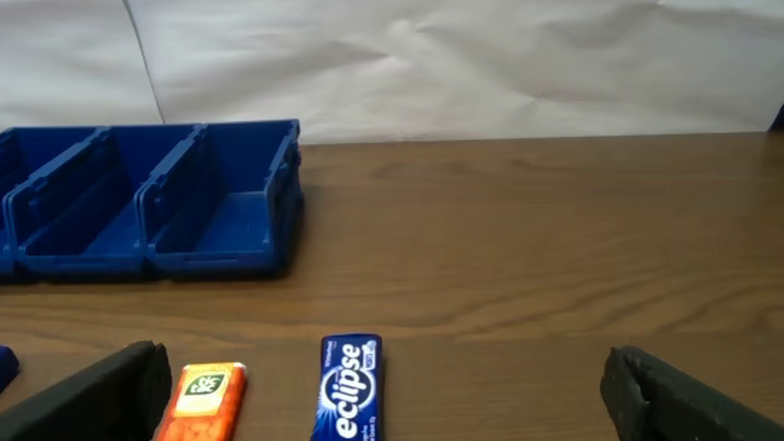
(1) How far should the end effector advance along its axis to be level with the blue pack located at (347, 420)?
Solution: Approximately 8.9 centimeters.
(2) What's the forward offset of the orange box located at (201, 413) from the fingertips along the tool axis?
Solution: 9.7 centimeters more.
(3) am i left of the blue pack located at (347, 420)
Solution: No.
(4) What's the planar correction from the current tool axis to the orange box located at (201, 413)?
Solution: Move the gripper 10.8 centimeters to the left and 15.2 centimeters down.
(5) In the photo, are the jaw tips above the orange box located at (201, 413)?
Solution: Yes.
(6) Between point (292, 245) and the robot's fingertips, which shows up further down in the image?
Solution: In the image, the robot's fingertips appear further down.
